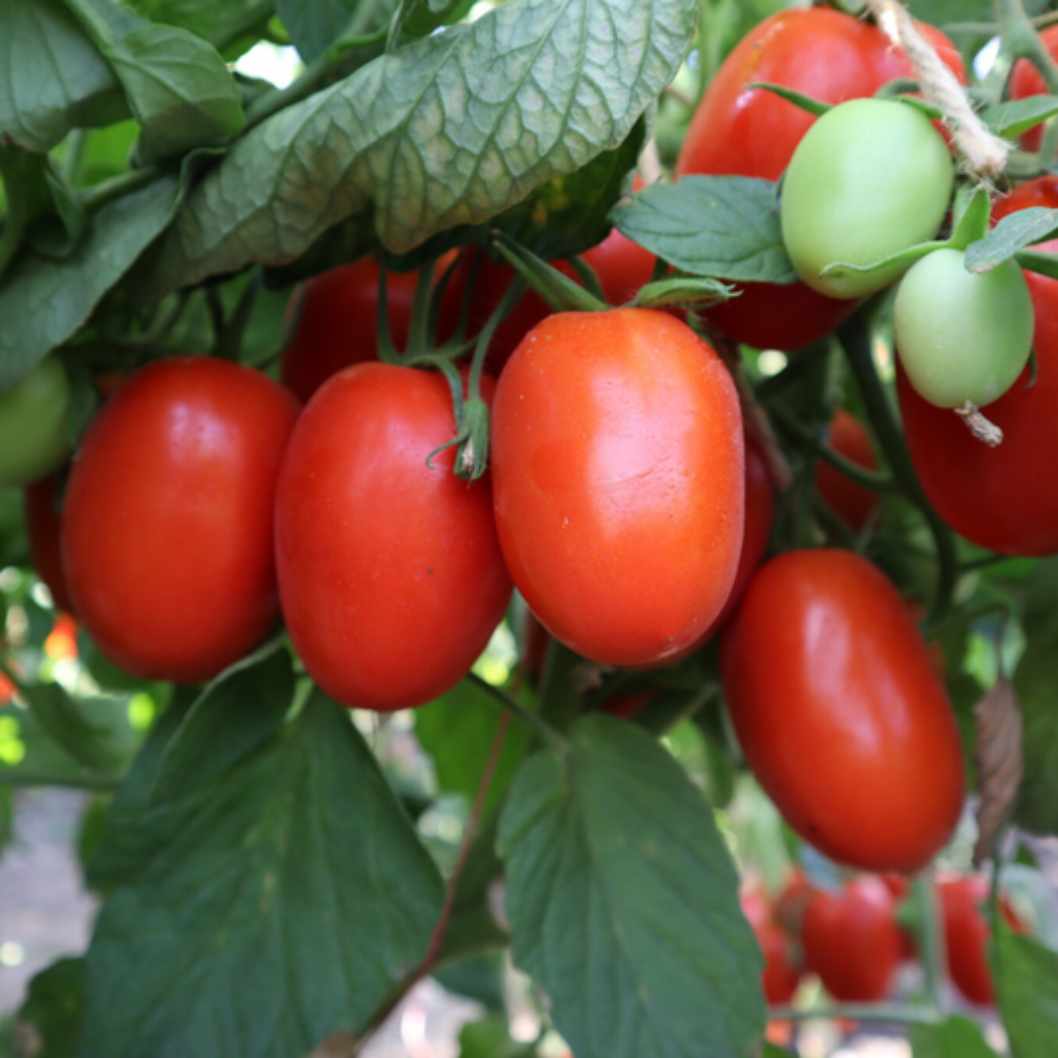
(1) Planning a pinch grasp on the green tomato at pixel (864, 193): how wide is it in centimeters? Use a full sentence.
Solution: The width of the green tomato at pixel (864, 193) is 4.0 centimetres.
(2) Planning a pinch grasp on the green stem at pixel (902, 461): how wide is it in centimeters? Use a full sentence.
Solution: The width of the green stem at pixel (902, 461) is 0.5 centimetres.
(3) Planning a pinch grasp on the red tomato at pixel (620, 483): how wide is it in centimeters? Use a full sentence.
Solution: The width of the red tomato at pixel (620, 483) is 5.0 centimetres.
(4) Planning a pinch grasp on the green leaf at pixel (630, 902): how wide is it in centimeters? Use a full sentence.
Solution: The width of the green leaf at pixel (630, 902) is 5.8 centimetres.
